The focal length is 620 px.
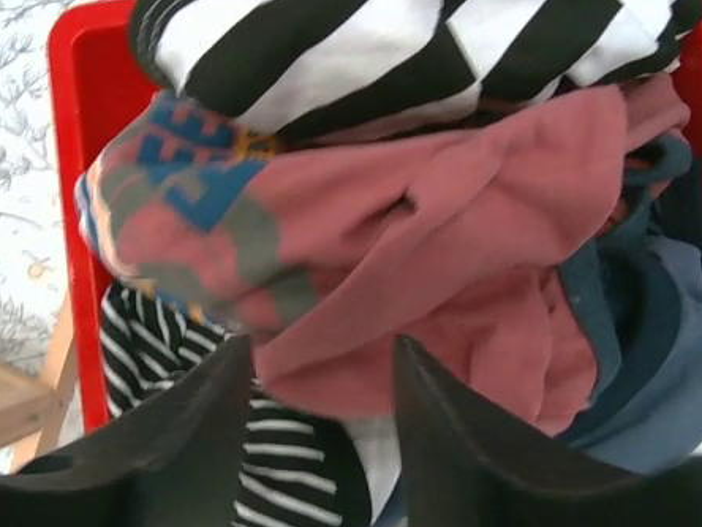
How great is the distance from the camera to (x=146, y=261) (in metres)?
0.166

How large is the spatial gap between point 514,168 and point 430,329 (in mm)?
54

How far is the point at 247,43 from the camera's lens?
154 millimetres

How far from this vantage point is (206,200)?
0.157 meters

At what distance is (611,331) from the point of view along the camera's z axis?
0.665ft

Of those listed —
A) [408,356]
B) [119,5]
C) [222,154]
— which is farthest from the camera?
[119,5]

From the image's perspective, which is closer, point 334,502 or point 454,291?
point 454,291

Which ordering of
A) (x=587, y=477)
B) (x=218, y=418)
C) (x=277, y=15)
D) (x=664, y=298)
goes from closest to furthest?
(x=587, y=477) < (x=218, y=418) < (x=277, y=15) < (x=664, y=298)

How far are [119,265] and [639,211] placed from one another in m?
0.184

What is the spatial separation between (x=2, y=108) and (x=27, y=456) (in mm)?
201

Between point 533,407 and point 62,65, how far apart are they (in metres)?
0.244

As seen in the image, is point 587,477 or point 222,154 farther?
point 222,154

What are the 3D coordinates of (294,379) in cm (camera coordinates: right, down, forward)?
(-1.6, 3.3, 17.8)

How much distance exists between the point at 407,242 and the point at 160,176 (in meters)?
0.067

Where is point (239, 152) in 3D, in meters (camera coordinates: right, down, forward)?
(-0.032, -0.032, 0.177)

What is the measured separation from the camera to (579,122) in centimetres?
16.0

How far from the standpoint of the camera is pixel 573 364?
19.0 cm

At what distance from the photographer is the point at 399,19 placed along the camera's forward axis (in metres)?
0.161

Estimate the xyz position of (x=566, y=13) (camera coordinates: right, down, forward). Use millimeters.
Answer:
(64, -74, 186)

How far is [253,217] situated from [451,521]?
9.6cm

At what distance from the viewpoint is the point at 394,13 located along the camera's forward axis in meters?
0.160

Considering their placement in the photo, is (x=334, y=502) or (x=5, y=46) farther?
(x=5, y=46)

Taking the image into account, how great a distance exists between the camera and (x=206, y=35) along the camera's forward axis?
0.155 metres
